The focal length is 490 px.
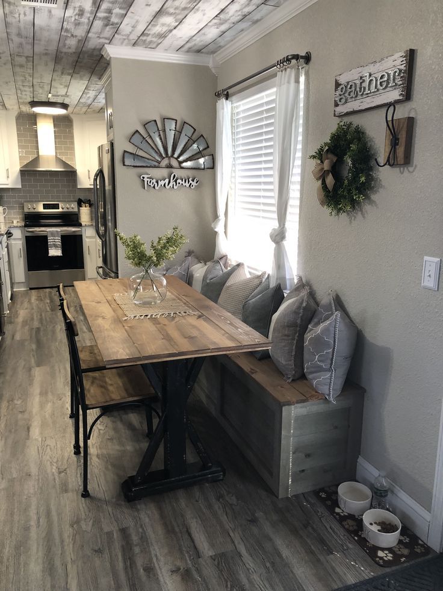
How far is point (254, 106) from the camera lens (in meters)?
3.69

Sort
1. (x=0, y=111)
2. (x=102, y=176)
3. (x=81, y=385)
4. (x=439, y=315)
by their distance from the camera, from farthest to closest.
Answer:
(x=0, y=111) → (x=102, y=176) → (x=81, y=385) → (x=439, y=315)

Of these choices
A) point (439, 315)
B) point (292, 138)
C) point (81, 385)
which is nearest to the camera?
point (439, 315)

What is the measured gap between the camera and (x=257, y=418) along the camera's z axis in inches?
105

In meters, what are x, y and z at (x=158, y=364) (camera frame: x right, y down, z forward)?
(-0.45, 0.50, 3.55)

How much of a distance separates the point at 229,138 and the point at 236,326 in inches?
84.6

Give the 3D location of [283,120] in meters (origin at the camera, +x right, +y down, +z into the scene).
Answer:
(0.38, -1.07, 3.01)

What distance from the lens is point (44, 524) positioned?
2.27m

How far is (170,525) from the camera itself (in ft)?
7.45

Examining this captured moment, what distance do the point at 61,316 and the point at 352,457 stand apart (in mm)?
4243

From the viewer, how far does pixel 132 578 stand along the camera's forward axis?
1960 mm

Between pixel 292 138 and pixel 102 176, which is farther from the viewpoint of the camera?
pixel 102 176

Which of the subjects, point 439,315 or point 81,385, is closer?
point 439,315

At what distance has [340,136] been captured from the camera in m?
2.45

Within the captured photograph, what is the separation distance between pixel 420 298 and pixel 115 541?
5.55ft

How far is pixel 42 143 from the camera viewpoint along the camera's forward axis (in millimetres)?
7242

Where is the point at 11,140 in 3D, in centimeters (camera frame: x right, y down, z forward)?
(-305, -226, 717)

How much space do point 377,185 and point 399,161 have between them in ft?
0.72

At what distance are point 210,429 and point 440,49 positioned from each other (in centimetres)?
237

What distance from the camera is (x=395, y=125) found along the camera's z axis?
213 centimetres

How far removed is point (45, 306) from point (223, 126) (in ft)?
11.6

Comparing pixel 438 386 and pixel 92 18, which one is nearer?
pixel 438 386

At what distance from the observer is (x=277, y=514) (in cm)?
235
